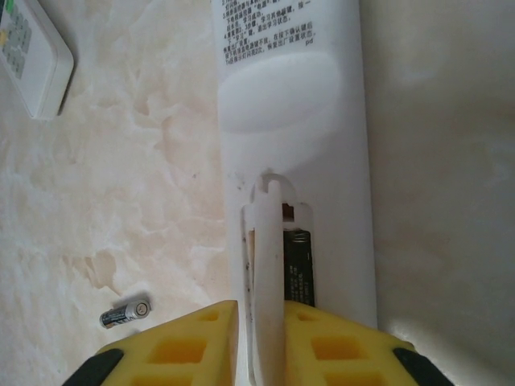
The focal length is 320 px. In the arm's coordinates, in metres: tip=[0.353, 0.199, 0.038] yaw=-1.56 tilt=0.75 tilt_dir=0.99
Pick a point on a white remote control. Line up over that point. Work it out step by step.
White remote control: pixel (290, 121)
Spot straight below the gripper: (259, 315)
Offset right in the image ≈ 0.007 m
Offset up in the image ≈ 0.056 m
Image right, in the arm's axes = (cos(yaw), sin(yaw)) = (cos(-1.56), sin(-1.56)) = (0.011, -1.000)
Image up, in the arm's axes = (-sin(yaw), cos(yaw)) = (1.000, 0.011)
Move = offset right * image right + offset up * image up = 0.007 * (0.011, -1.000) + 0.056 * (1.000, 0.011) = (0.056, -0.006) m
Goal = tip + move = (0.353, 0.199) + (0.056, -0.006) = (0.409, 0.193) m
Length of the move = sqrt(0.056^2 + (-0.006)^2) = 0.056 m
Lined up before the move (within 0.02 m)? 0.056 >= 0.02, so no
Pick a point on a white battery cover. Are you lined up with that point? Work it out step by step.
White battery cover: pixel (267, 265)
Spot straight below the gripper: (259, 315)
Offset right in the image ≈ 0.010 m
Offset up in the image ≈ 0.019 m
Image right, in the arm's axes = (cos(yaw), sin(yaw)) = (cos(-1.56), sin(-1.56)) = (0.011, -1.000)
Image up, in the arm's axes = (-sin(yaw), cos(yaw)) = (1.000, 0.011)
Move = offset right * image right + offset up * image up = 0.010 * (0.011, -1.000) + 0.019 * (1.000, 0.011) = (0.019, -0.010) m
Goal = tip + move = (0.353, 0.199) + (0.019, -0.010) = (0.372, 0.189) m
Length of the move = sqrt(0.019^2 + (-0.010)^2) = 0.021 m
Lined up (within 0.02 m)? 0.021 >= 0.02, so no
